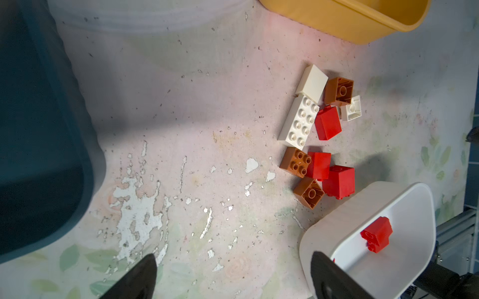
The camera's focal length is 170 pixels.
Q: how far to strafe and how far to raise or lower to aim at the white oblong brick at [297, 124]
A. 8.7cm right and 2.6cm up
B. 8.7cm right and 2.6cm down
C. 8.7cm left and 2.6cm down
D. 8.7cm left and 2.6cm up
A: A.
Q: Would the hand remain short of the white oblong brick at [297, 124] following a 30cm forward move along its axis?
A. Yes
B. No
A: B.
